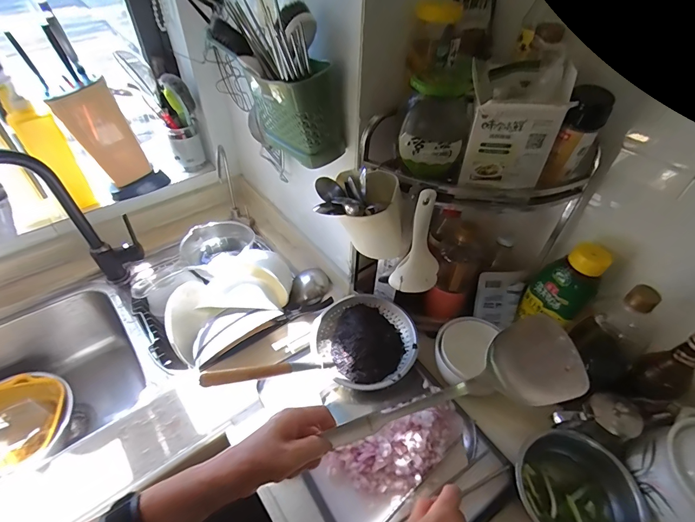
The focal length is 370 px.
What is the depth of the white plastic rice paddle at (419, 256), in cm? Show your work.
Endpoints: (435, 190), (399, 291)
Real size ≈ 15.3 cm
Size in pixels = √((435 − 399)² + (291 − 190)²) = 107 px
Distance from the camera = focal length × real size ÷ size in pixels = 370 × 15.3 ÷ 107 = 52.9 cm
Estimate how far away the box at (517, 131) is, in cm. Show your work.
Endpoints: (518, 62), (518, 189)
Real size ≈ 16.7 cm
Size in pixels = 189 − 62 = 127 px
Distance from the camera = focal length × real size ÷ size in pixels = 370 × 16.7 ÷ 127 = 48.7 cm
